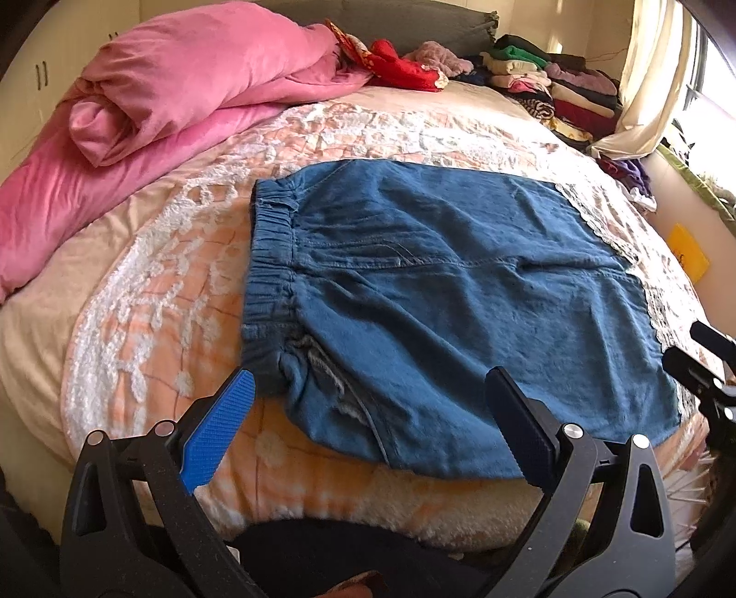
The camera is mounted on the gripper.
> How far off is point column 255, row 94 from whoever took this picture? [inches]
roughly 17.0in
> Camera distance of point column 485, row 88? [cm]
roughly 121.3cm
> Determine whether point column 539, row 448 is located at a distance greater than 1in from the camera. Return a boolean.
true
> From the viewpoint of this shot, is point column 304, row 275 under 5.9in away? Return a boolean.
false
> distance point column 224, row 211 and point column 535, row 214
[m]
roughly 0.380m
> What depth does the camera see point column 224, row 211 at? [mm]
roughly 281mm
